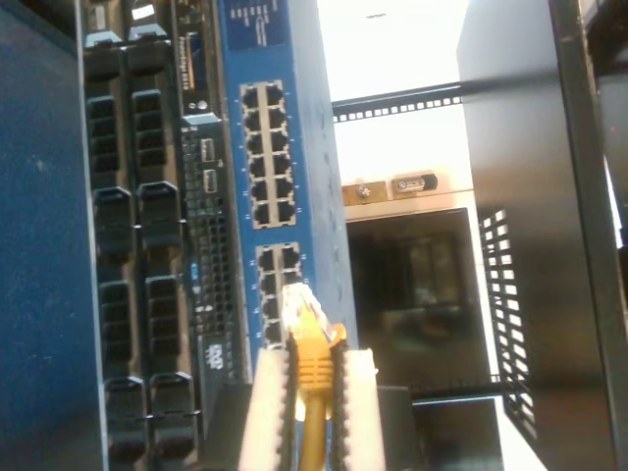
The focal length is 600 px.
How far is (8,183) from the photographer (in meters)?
0.501

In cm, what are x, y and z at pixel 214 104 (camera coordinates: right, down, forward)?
(-6.3, -7.6, 35.2)

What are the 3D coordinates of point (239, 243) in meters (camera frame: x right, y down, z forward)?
(-0.049, 0.006, 0.356)

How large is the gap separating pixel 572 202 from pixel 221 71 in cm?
23.1

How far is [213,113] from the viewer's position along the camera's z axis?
350 mm

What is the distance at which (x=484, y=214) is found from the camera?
2.398ft

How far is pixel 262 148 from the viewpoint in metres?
0.360

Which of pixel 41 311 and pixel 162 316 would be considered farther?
pixel 41 311

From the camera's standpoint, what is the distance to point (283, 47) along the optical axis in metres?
0.362

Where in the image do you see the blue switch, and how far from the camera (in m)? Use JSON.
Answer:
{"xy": [276, 147], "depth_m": 0.360}

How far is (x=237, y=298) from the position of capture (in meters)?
0.344

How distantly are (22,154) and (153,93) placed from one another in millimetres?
231

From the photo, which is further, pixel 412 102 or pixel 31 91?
pixel 412 102

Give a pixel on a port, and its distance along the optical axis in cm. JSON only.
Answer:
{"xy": [287, 256], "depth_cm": 35.3}

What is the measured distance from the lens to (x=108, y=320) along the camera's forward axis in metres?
0.352

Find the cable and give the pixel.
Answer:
[314,368]

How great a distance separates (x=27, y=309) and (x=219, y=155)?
270 millimetres

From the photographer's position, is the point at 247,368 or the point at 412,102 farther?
the point at 412,102

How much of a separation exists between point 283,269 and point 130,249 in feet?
0.296

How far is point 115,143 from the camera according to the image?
35.7cm
